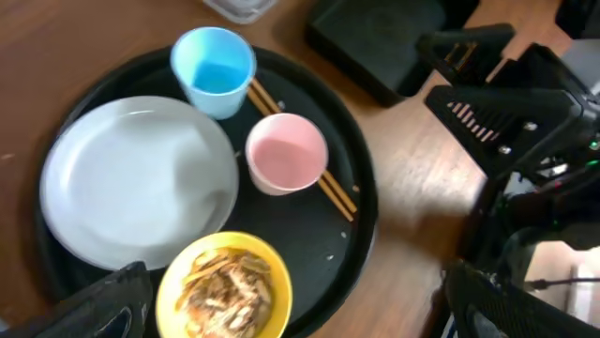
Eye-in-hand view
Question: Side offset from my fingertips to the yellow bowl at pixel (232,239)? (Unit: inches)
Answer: Left by 3 inches.

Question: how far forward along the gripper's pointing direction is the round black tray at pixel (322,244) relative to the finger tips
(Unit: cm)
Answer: 21 centimeters.

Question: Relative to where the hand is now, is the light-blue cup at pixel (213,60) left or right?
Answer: Left.

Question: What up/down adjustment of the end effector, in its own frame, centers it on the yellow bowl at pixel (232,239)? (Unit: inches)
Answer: Move 5 inches down.

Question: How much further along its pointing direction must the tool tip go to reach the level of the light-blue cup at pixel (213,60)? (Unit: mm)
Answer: 282 millimeters.

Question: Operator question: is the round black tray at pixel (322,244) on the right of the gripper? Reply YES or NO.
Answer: YES.

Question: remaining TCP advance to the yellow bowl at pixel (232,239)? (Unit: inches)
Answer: 7 inches.

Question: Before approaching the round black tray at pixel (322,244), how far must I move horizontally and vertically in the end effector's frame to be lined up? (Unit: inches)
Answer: Right by 1 inch and down by 6 inches.

